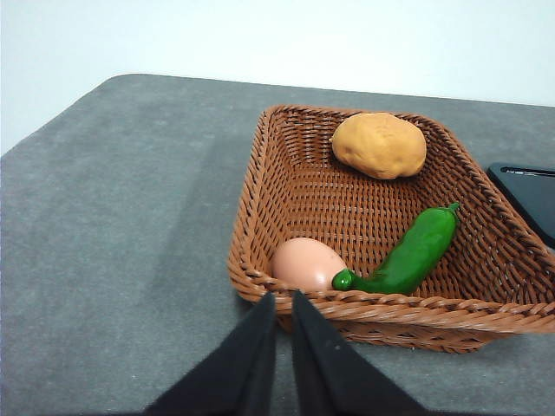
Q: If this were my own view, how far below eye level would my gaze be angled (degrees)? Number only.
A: 33
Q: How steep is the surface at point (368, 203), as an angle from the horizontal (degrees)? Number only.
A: 1
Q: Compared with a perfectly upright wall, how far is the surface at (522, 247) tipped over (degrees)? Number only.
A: 32
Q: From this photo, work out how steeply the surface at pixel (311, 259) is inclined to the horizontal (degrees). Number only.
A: 11
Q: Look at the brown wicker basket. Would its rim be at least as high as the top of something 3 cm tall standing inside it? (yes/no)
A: Yes
